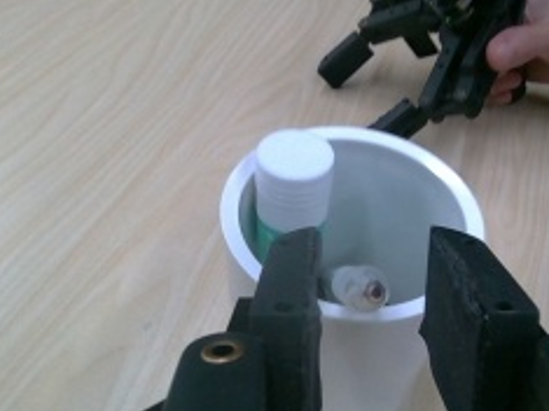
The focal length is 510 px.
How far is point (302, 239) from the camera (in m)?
0.100
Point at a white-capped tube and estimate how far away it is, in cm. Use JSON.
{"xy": [293, 180], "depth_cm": 15.8}
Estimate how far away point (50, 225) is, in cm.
26.6
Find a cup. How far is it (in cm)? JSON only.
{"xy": [438, 199], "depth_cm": 18.5}
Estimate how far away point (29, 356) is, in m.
0.218
